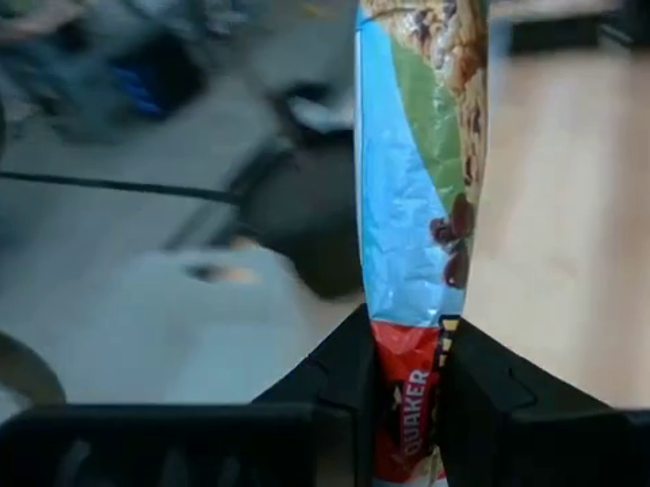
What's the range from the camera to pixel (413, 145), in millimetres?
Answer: about 74 millimetres
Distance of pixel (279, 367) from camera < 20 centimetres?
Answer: no
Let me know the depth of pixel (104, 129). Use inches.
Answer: about 129.7 inches
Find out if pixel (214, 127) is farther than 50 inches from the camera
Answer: yes
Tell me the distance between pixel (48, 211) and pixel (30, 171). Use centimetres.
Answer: about 91.5 centimetres
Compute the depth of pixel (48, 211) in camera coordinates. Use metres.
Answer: about 2.900 metres
